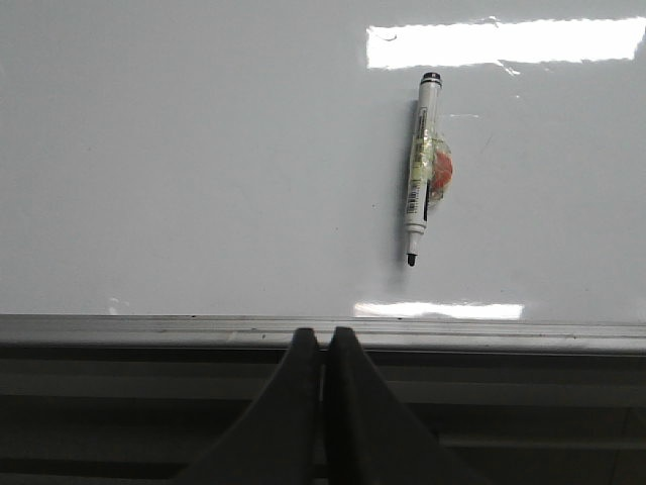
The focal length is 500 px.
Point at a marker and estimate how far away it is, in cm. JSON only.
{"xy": [422, 151], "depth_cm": 32.9}
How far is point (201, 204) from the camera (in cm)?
34.7
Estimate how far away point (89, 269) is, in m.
0.336
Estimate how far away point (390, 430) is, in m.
0.073
